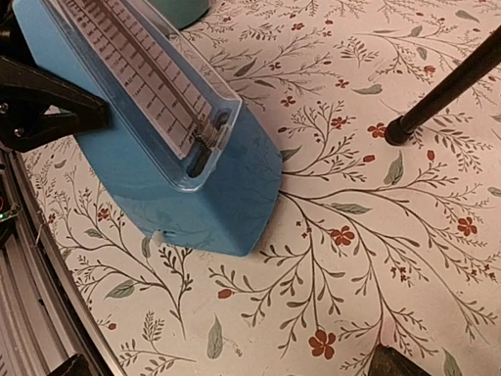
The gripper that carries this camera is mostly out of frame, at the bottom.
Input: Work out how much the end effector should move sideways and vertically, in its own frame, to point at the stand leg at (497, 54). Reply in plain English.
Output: It's 12.2 cm right and 10.3 cm up.
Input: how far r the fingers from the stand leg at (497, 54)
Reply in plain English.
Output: I estimate 17.2 cm.
